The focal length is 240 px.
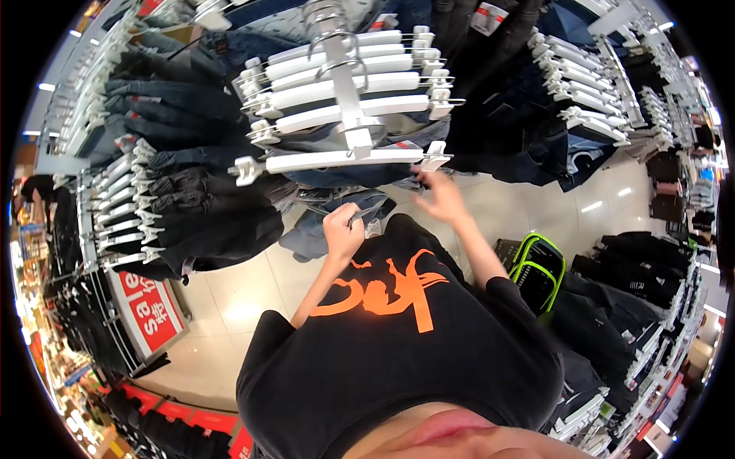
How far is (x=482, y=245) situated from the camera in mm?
403

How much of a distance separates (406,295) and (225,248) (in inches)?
17.73

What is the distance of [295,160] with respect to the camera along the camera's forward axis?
269 millimetres

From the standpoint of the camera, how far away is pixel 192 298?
5.200 ft

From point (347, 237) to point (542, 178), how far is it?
0.66 m

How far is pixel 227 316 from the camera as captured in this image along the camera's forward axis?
1.71 meters

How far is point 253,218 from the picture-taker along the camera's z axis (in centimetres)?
64.2

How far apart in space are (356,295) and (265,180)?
2.155ft

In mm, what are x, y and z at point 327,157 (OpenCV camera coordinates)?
(-58, -94, 281)

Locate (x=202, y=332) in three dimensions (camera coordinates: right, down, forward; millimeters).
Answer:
(-1726, 992, 1760)

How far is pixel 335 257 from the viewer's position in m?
0.39

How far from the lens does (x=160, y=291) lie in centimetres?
124.5

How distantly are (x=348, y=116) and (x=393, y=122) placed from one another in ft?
0.77

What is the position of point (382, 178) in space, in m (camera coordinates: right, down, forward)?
(0.020, -0.135, 0.575)

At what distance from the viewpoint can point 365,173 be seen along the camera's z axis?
1.816 ft

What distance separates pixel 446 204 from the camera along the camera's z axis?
1.357 ft
